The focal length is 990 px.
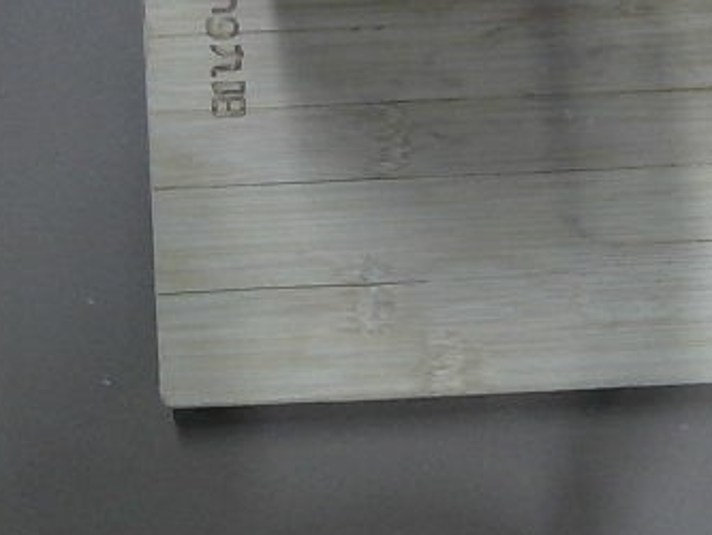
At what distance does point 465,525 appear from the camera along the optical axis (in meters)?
0.300

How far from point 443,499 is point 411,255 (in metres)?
0.075

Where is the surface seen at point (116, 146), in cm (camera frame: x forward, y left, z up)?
(30.4, 7.3, 3.7)

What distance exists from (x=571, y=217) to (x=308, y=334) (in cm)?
8.5

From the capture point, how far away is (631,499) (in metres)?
0.298

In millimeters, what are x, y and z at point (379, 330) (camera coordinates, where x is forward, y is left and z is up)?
(290, -7, -19)

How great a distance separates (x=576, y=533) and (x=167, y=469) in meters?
0.126

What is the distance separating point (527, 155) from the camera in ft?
0.951

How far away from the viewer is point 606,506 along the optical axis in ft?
0.978

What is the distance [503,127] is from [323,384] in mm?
92

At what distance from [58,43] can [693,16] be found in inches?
7.53

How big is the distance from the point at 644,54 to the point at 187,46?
13.5cm

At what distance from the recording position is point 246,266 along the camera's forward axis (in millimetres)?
292

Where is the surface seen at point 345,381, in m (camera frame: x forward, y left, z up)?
(0.291, 0.003, -0.034)

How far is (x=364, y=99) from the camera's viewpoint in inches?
11.45

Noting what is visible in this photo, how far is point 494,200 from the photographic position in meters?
0.290

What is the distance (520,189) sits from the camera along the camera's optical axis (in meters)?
0.290

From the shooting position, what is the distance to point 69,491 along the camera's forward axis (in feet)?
1.002
